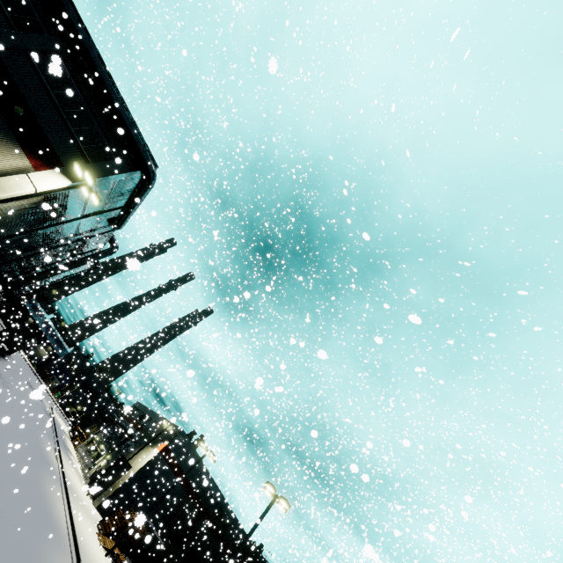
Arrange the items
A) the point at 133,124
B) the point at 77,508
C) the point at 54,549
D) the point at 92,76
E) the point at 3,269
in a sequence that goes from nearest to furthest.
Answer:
1. the point at 54,549
2. the point at 92,76
3. the point at 133,124
4. the point at 77,508
5. the point at 3,269

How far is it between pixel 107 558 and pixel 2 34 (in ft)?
119

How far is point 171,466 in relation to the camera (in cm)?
3553

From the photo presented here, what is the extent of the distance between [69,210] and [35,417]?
88.9 ft

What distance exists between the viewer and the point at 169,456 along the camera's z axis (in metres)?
35.6

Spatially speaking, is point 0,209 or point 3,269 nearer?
point 0,209

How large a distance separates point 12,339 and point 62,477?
19787 millimetres

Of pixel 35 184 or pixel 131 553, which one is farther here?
pixel 131 553

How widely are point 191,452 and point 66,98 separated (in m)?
39.3

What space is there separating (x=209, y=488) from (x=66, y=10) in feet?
162

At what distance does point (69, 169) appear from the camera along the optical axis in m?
17.1

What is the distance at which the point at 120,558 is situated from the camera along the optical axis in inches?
922

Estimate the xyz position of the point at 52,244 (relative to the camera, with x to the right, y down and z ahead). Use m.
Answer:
(-22.68, -3.61, 27.86)

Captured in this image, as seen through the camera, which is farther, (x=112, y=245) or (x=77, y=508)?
(x=112, y=245)

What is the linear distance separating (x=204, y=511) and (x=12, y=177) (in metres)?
42.5

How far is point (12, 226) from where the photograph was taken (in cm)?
1966

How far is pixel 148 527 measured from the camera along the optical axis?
108 feet

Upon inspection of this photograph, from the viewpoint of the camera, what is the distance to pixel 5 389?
90.0ft

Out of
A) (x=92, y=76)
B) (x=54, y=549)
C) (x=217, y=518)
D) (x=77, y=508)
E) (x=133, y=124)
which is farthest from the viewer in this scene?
(x=217, y=518)

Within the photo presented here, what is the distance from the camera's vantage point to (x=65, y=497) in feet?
74.1

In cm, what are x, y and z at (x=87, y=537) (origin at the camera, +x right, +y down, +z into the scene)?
(-1402, 1847, 2034)

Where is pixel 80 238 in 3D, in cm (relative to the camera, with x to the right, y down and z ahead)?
(-2170, -461, 3039)

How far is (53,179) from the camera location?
1647cm
